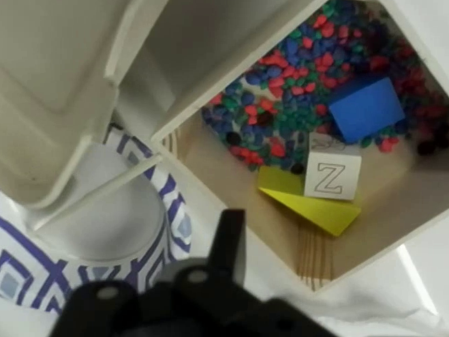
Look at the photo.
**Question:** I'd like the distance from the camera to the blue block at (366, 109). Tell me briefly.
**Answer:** Looks like 27.6 centimeters.

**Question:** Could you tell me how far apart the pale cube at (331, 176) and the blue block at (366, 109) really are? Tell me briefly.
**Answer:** Estimated: 4.3 centimeters.

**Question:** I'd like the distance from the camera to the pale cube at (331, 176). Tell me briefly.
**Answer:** Roughly 28.7 centimeters.

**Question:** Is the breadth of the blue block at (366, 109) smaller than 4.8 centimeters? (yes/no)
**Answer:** yes

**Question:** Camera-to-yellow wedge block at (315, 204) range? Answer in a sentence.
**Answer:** Its depth is about 29.9 centimeters.

